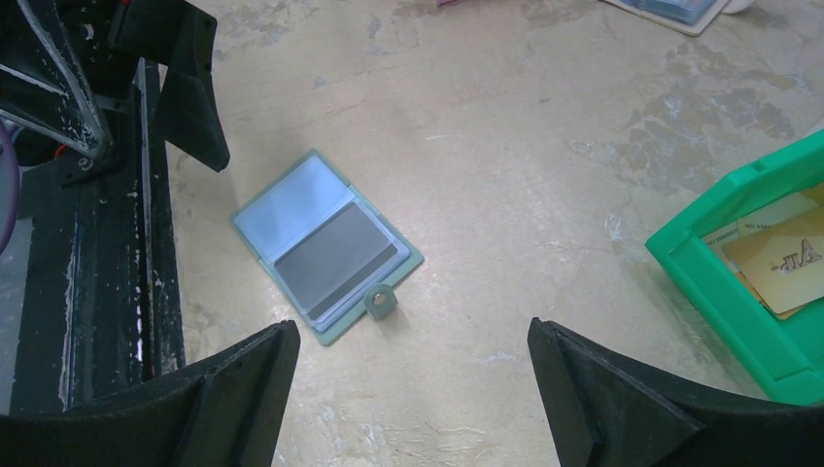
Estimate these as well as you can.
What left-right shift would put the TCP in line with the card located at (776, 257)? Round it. Looks like 0.25 meters right.
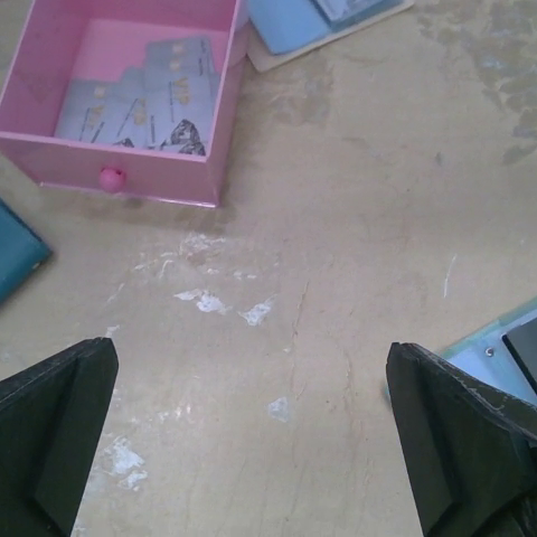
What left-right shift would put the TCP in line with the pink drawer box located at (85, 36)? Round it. Looks like 0.16 meters left.
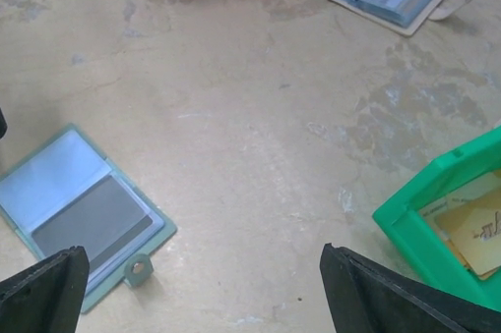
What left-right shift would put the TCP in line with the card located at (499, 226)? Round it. Looks like 0.24 meters right.
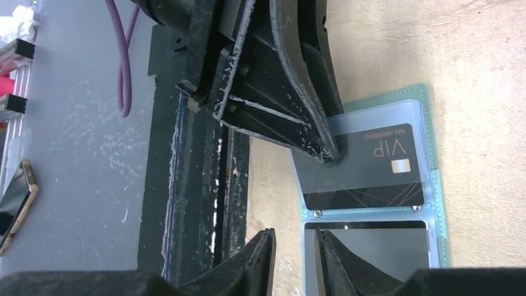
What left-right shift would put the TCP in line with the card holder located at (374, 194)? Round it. Looks like 0.06 meters right.
